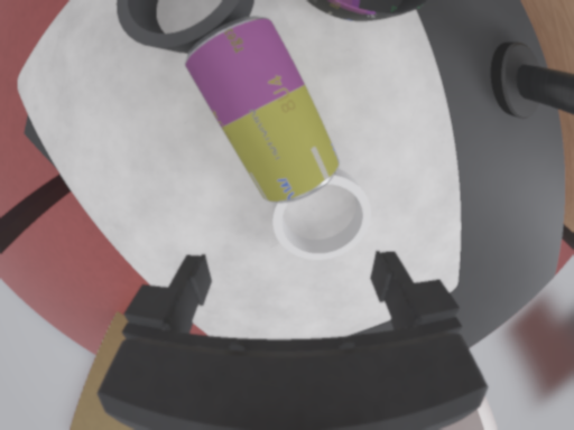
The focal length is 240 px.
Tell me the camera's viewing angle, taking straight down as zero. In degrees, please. about 31 deg
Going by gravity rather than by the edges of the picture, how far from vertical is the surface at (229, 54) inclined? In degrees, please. about 89 deg
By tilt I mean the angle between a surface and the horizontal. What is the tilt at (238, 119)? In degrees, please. about 25 deg
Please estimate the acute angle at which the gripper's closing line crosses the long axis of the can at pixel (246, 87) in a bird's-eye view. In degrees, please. about 65 deg
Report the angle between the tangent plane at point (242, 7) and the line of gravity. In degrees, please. about 0 deg
